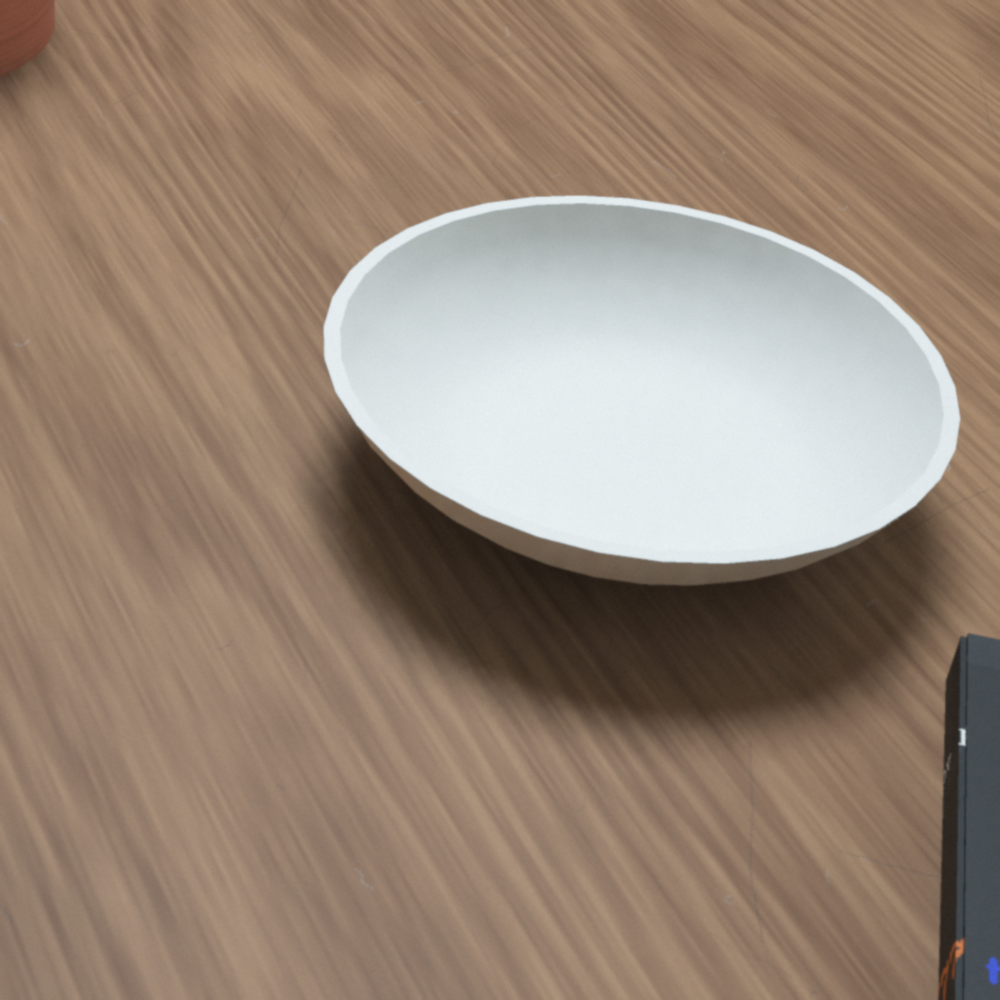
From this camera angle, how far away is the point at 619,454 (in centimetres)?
39.0

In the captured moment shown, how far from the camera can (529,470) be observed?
382 millimetres

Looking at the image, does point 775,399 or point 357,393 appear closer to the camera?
point 357,393

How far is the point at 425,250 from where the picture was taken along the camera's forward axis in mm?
404

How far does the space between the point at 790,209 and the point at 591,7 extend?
11.4 centimetres

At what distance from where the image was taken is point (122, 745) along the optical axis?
32.0cm

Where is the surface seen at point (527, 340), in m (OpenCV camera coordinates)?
(0.006, -0.033, 0.414)

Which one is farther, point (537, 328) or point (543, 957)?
point (537, 328)

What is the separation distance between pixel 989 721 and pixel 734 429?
9.4cm

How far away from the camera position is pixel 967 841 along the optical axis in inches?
12.09

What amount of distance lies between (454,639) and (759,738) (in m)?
0.06

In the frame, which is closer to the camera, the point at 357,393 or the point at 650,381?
the point at 357,393

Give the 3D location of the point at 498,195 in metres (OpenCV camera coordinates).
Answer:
(0.000, -0.072, 0.473)

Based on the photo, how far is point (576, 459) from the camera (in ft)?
1.27

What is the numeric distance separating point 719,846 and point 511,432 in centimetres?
10.6

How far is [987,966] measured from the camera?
0.29 metres

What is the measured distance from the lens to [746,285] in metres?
0.42
